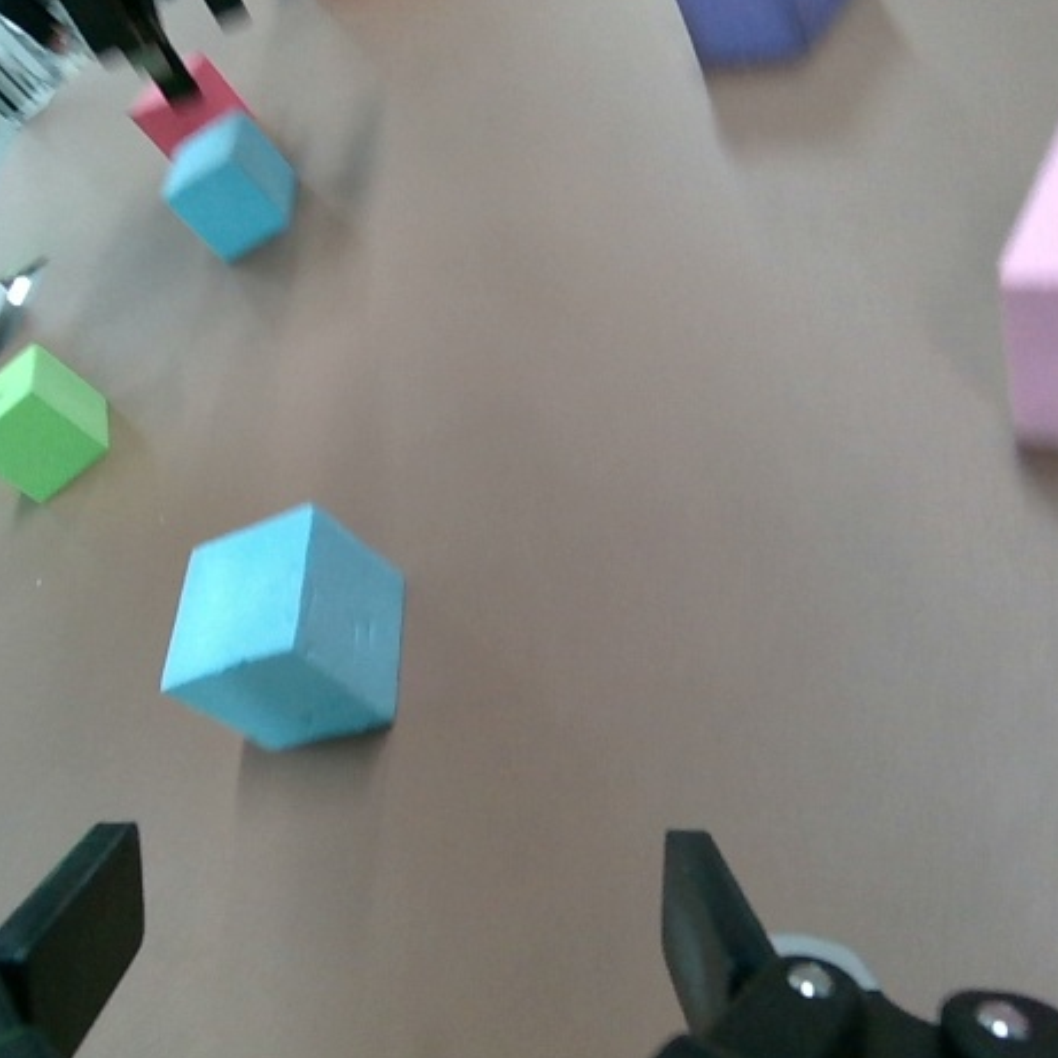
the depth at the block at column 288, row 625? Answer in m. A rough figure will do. around 0.29 m
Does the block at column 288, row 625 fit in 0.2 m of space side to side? yes
